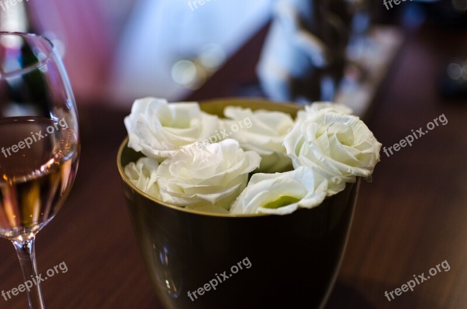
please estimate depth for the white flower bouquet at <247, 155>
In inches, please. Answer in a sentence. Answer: Seen from the camera, the white flower bouquet at <247, 155> lies at a depth of 18.4 inches.
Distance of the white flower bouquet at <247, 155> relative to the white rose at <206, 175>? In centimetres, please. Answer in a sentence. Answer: Measured point to point, the white rose at <206, 175> and the white flower bouquet at <247, 155> are 3.4 centimetres apart.
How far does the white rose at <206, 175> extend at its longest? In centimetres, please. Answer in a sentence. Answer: The actual length of the white rose at <206, 175> is close to 6.1 centimetres.
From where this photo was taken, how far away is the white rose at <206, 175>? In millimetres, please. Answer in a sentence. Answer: The range from the camera to the white rose at <206, 175> is 446 millimetres.
